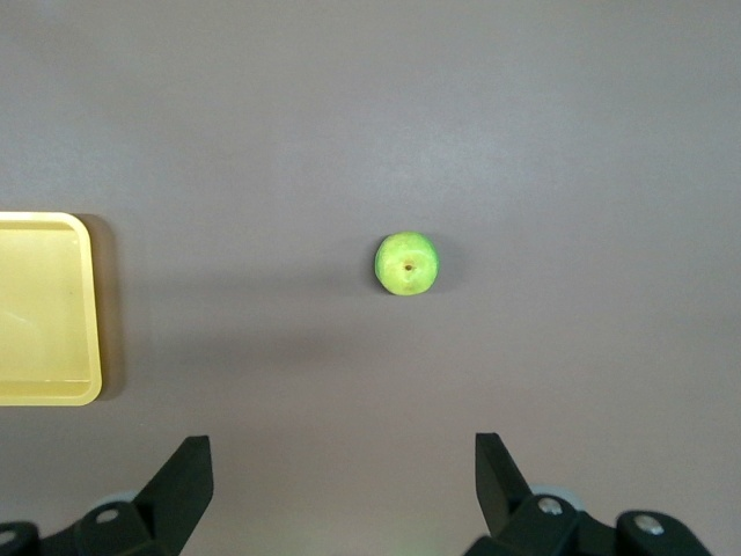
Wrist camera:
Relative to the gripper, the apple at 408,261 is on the right.
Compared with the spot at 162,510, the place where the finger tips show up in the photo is higher.
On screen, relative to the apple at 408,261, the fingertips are lower.
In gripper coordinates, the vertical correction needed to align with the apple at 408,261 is 3.8 centimetres up.
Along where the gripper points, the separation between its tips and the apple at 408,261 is 38.3 centimetres.
